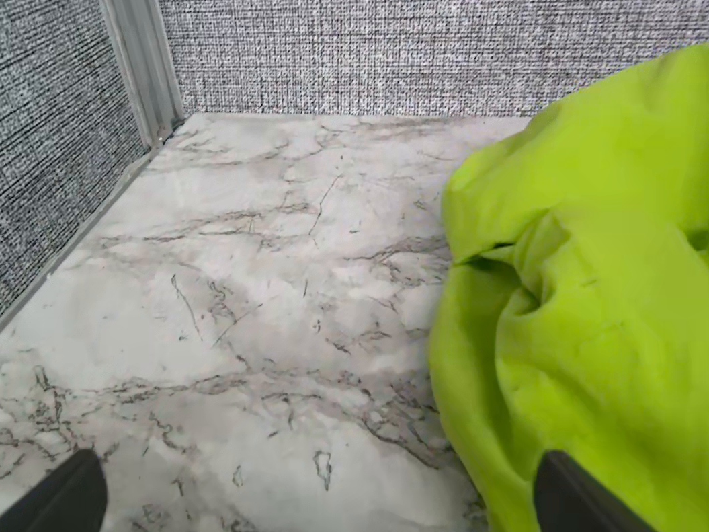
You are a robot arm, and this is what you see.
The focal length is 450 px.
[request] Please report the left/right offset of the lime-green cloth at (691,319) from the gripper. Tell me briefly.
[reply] My estimate is 12.0 centimeters to the right.
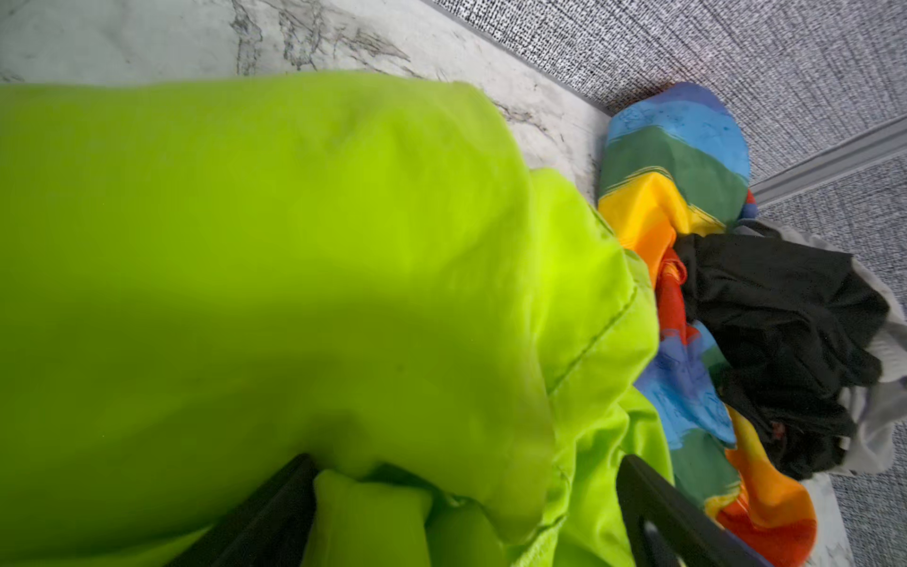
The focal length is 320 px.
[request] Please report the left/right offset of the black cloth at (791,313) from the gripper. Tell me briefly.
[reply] My estimate is 30.3 centimeters to the right.
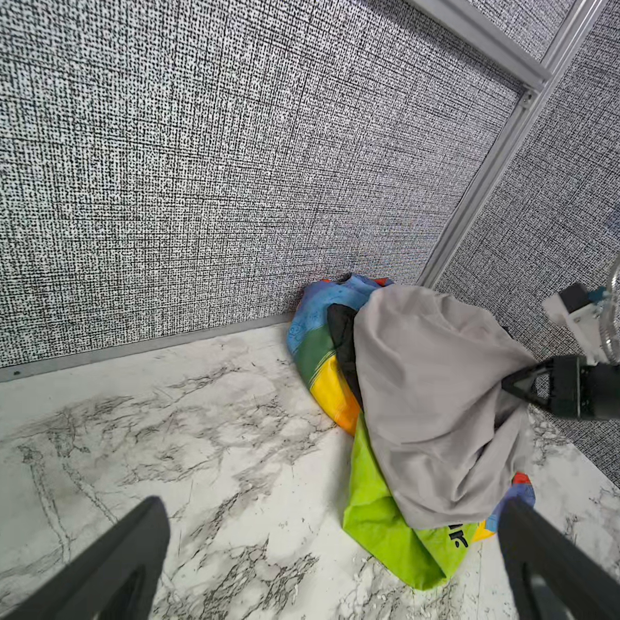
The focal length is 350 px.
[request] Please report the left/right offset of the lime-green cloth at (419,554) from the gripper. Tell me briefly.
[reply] My estimate is 10.3 centimeters to the right.
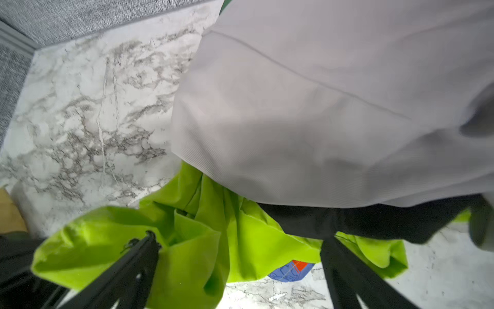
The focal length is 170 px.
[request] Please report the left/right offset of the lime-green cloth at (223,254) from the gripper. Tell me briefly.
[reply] My estimate is 1.1 centimeters to the left.
